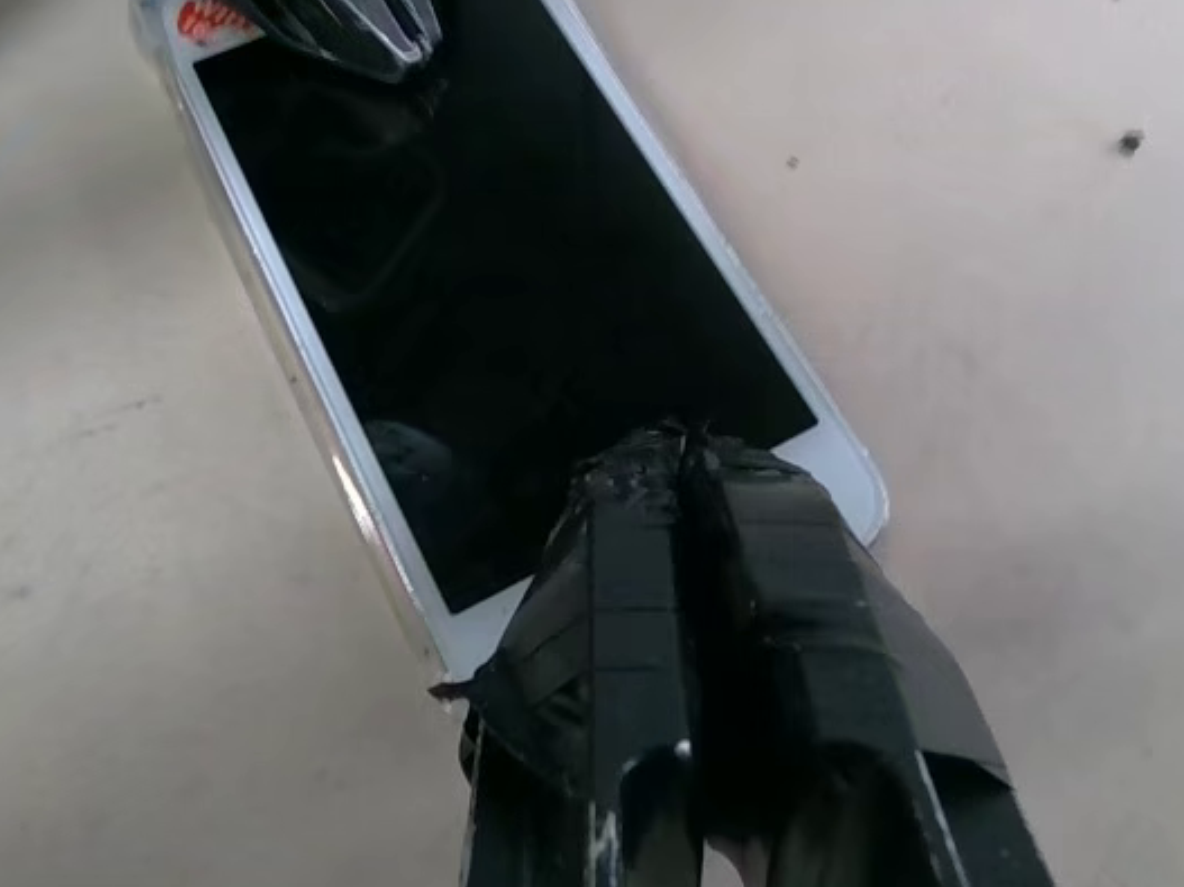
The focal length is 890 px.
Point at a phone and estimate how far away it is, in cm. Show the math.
Position in the image: (488, 272)
Endpoints: (284, 363), (683, 177)
Apparent size = √((683 − 284)² + (363 − 177)²) = 440 px
Real size ≈ 5.9 cm
Depth = focal length × real size ÷ apparent size = 890 × 5.9 ÷ 440 = 11.9 cm
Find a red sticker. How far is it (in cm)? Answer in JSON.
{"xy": [203, 19], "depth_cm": 12.4}
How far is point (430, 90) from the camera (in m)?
0.123
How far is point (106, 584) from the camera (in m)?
0.104
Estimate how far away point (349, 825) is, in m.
0.096
